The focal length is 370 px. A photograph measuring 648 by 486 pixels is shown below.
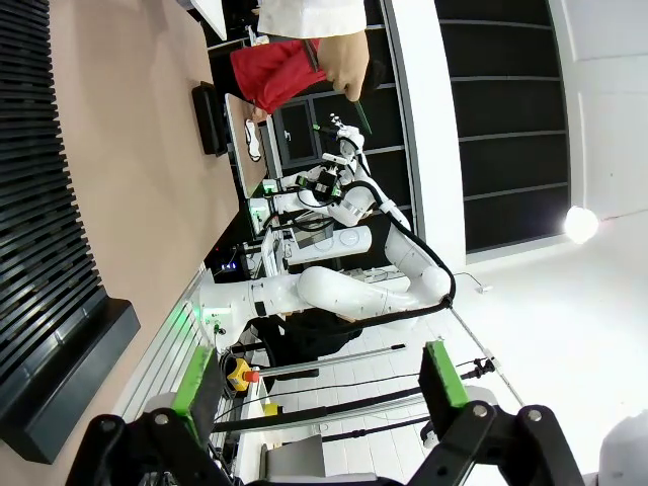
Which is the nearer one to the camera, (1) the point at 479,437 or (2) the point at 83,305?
(1) the point at 479,437

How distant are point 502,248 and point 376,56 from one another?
3.439 m

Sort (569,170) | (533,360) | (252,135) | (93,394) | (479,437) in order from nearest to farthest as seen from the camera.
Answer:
(479,437) < (93,394) < (252,135) < (533,360) < (569,170)

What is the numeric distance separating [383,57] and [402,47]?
0.334 m

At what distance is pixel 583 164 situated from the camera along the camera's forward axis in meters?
4.665

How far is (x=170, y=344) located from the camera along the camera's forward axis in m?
0.767

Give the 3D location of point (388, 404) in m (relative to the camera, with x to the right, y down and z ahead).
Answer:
(0.138, 0.332, 0.725)

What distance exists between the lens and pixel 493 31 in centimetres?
420.5

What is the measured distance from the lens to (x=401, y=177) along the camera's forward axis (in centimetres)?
495.2

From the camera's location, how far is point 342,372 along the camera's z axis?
12.736ft

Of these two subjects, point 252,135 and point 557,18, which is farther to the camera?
point 557,18

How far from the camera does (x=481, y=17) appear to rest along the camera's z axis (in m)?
4.125

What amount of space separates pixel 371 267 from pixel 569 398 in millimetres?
3359

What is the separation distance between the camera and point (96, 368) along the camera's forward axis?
0.226 meters

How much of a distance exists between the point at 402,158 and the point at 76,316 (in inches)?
195.29

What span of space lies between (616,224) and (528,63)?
275.6 centimetres

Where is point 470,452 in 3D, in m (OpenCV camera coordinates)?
(0.037, 0.051, 0.077)

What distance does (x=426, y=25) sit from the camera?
13.098ft

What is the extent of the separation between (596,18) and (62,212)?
591.7 cm

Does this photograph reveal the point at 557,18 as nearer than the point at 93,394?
No

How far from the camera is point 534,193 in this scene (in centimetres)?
512.5

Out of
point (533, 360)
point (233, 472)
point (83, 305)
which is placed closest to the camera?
point (83, 305)

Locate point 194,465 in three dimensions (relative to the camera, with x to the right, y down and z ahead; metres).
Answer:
(-0.033, 0.056, 0.079)
